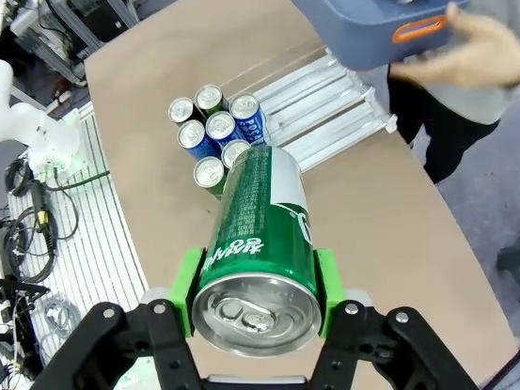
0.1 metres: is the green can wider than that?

no

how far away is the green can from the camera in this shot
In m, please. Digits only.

0.125

